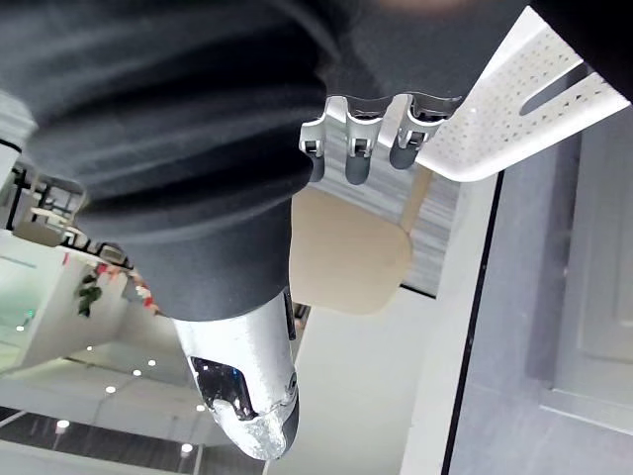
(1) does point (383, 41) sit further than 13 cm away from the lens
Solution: no
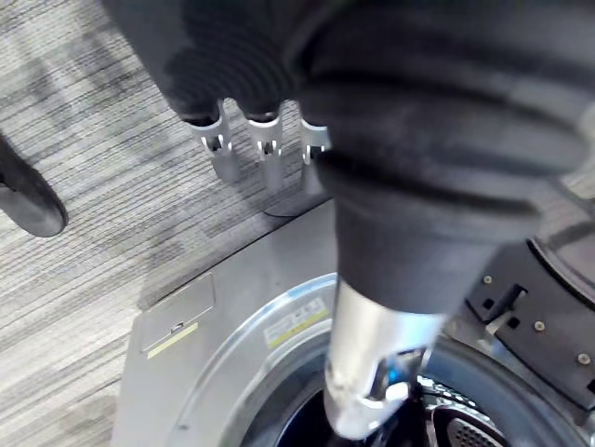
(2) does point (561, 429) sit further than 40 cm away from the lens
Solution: no
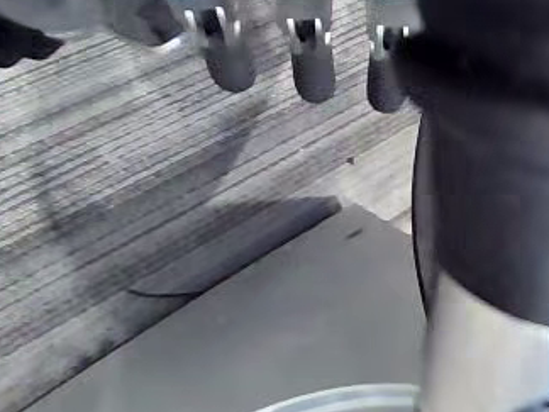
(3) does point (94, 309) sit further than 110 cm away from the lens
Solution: no
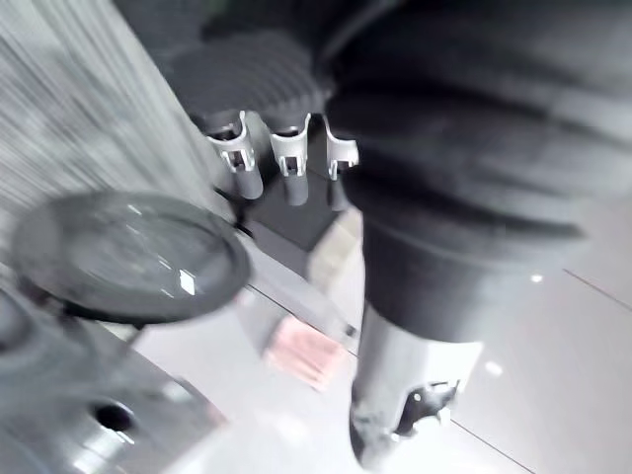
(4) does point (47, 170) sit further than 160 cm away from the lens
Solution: no
